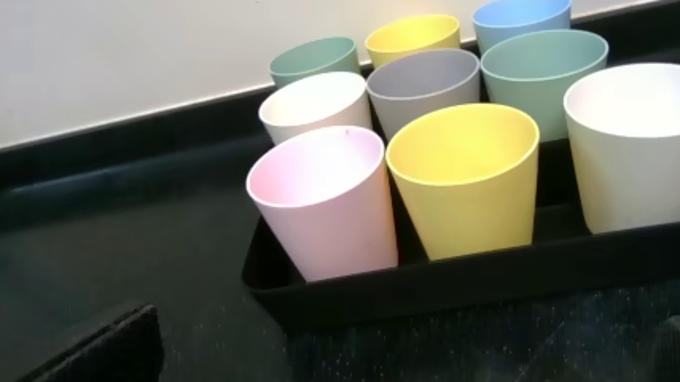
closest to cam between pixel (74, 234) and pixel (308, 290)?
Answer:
pixel (308, 290)
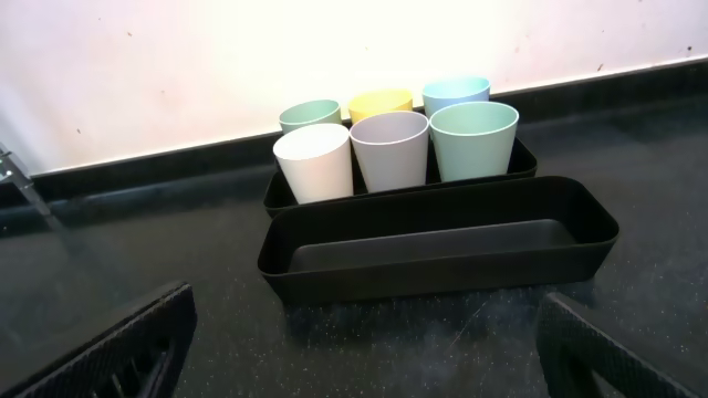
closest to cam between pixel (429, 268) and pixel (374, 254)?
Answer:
pixel (429, 268)
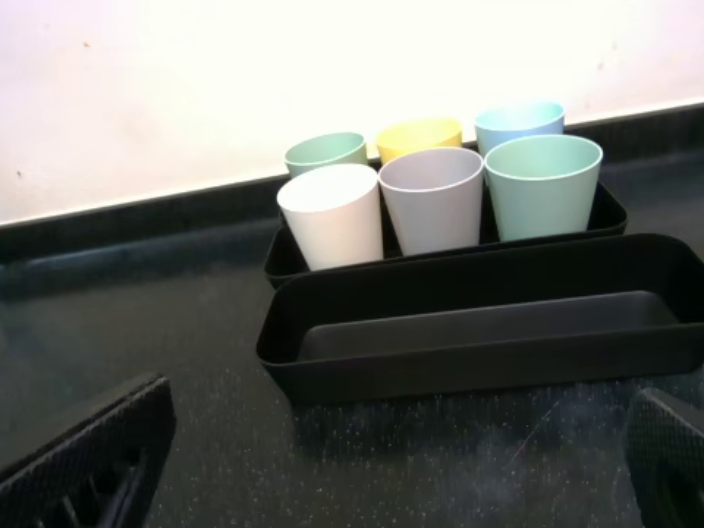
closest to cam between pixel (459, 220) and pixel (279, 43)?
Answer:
pixel (459, 220)
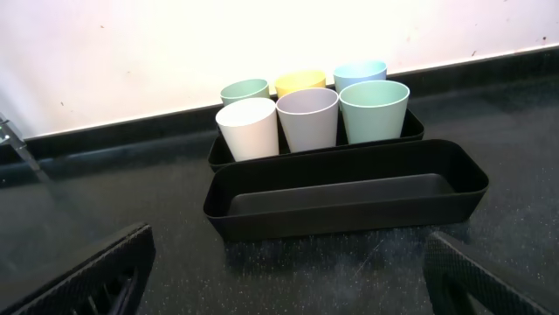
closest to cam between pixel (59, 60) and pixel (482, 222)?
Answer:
pixel (482, 222)
